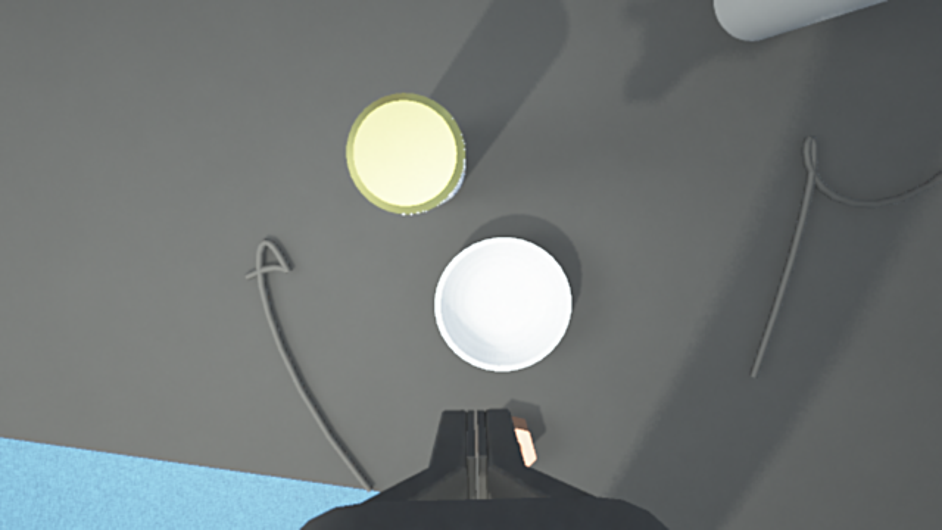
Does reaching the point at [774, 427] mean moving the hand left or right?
Right.

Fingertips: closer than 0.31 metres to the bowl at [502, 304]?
Yes.

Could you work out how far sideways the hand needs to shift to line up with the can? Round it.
0.03 metres to the left.

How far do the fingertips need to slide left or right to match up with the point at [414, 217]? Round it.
0.04 metres to the left.

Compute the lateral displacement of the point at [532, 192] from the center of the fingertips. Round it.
0.04 metres to the right.

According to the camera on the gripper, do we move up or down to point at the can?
Up.

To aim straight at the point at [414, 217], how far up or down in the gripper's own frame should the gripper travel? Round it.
0.05 metres up.

